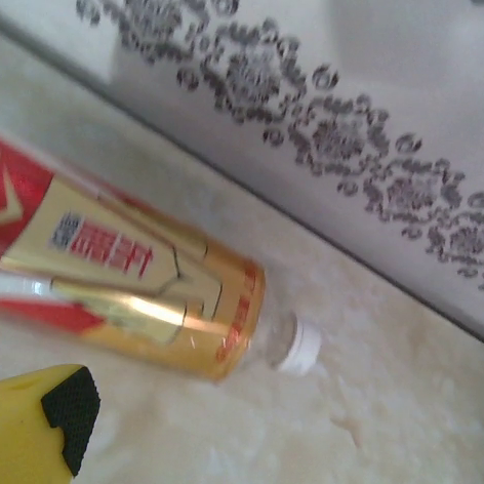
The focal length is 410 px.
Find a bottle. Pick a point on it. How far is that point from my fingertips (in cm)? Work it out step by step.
Where the fingertips would meet: pixel (294, 388), depth ≈ 9.4 cm
Bottle: pixel (73, 255), depth ≈ 15.0 cm
Ahead = object depth − fingertip depth = 15.0 − 9.4 = 5.6 cm
Right of the fingertips ≈ -8.2 cm
Down from the fingertips ≈ -2.9 cm
Total distance = √(ahead² + right² + down²) = √(5.6² + (-8.2)² + (-2.9)²) = 10.3 cm
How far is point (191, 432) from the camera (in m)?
0.210
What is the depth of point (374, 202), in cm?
27.1
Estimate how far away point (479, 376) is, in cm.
33.5
